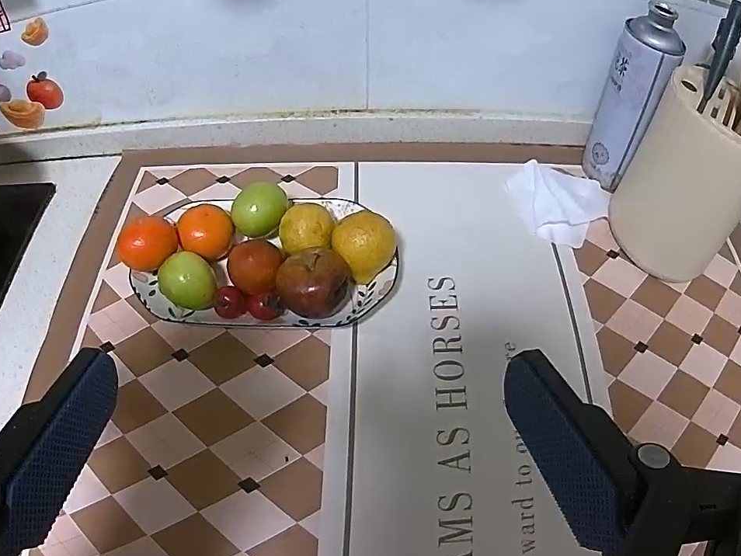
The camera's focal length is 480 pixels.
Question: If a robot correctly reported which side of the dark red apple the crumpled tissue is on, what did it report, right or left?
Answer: Right

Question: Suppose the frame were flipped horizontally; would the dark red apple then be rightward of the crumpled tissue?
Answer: Yes

